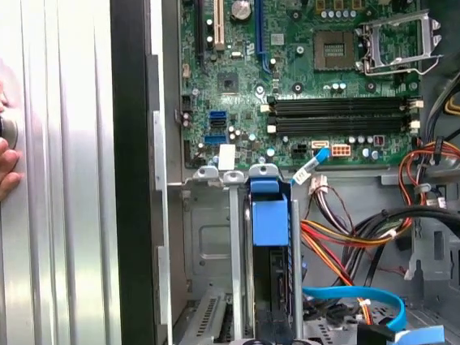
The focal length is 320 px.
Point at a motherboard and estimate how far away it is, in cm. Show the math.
Location: (277, 87)
Edge pixels: (182, 84), (419, 84)
Size in pixels = 419 − 182 = 237 px
Real size ≈ 24.2 cm
Distance from the camera = focal length × real size / size in pixels = 320 × 24.2 / 237 = 32.7 cm
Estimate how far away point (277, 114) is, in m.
0.321
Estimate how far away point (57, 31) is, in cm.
34.9
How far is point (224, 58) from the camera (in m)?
0.327
